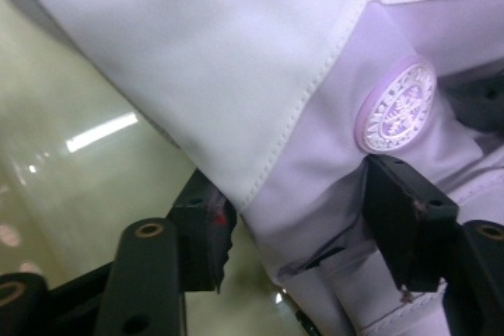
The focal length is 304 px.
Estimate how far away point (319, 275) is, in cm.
8.9
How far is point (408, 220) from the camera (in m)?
0.06
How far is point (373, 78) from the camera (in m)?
0.08
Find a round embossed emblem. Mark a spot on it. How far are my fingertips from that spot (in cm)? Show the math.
Where the fingertips would meet: pixel (300, 186), depth ≈ 11.2 cm
Round embossed emblem: pixel (396, 105), depth ≈ 8.0 cm
Forward = object depth - fingertip depth = 8.0 - 11.2 = -3.2 cm
Right of the fingertips ≈ 2.3 cm
Down from the fingertips ≈ -2.3 cm
Distance = √(forward² + right² + down²) = √((-3.2)² + 2.3² + (-2.3)²) = 4.6 cm
